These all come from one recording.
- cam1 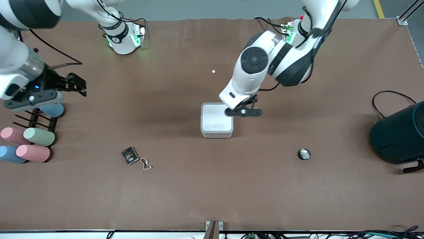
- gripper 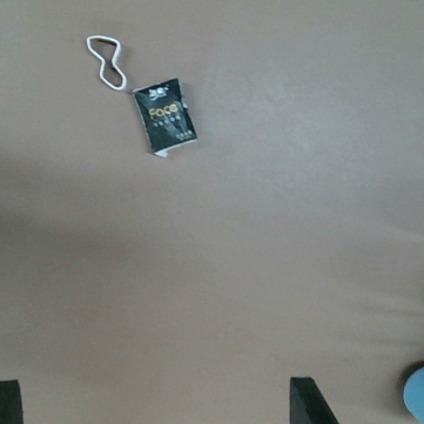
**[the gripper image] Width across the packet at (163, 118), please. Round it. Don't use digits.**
five centimetres

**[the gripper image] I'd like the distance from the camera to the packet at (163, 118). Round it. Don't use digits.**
fifty-one centimetres

